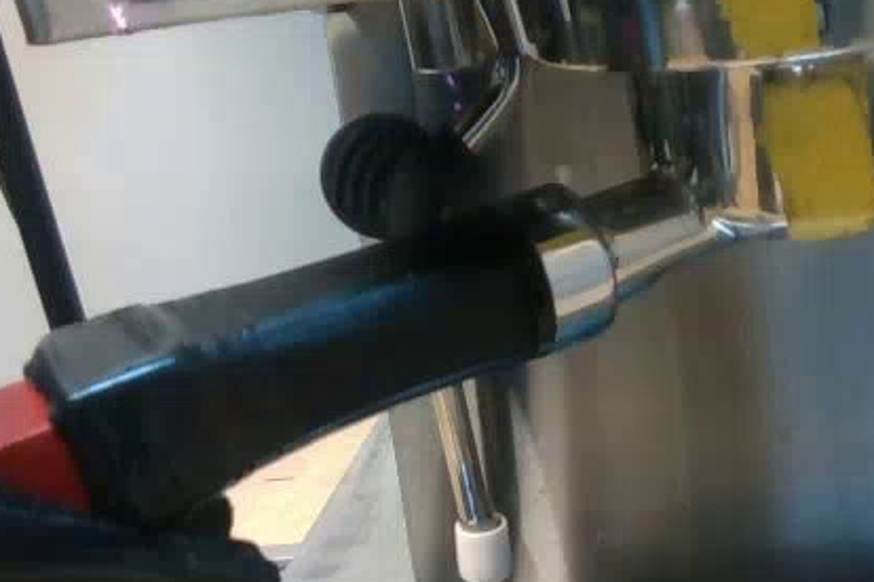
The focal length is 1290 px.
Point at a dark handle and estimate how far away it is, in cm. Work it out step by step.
Position in the image: (178, 395)
Endpoints: (68, 444), (529, 240)
Size in pixels = √((529 - 68)² + (444 - 240)²) = 504 px
Real size ≈ 7.7 cm
Depth = focal length · real size / size in pixels = 1290 · 7.7 / 504 = 19.7 cm
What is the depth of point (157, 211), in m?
1.05
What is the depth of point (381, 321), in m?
0.20
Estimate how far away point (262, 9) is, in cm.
16.4
